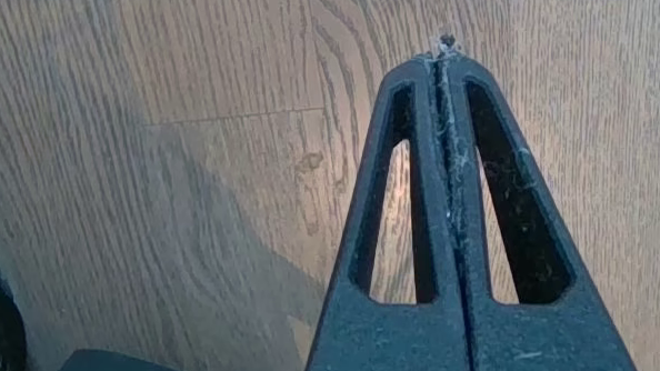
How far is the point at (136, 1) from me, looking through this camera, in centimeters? 45.0 centimeters.
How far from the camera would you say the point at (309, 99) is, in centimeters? 47.0 centimeters.
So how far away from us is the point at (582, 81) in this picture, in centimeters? 44.0 centimeters.
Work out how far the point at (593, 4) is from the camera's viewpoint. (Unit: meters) 0.415 meters.
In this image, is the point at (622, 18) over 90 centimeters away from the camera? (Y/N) N.
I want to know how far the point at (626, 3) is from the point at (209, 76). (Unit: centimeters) 26.6 centimeters.
